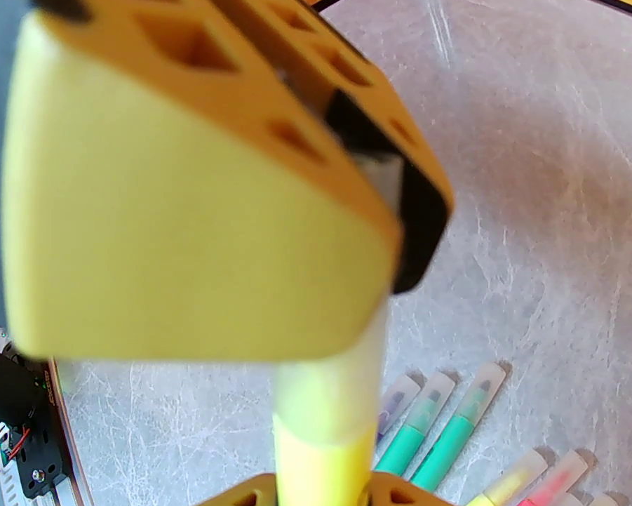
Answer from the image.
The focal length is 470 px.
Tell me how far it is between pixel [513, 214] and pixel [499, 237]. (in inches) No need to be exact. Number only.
1

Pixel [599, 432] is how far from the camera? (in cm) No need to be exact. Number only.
21

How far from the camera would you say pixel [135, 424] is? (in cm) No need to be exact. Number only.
33

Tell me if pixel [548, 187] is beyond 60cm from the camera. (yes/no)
no

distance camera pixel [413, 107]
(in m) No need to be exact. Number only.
0.42

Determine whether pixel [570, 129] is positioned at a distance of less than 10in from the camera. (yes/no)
no

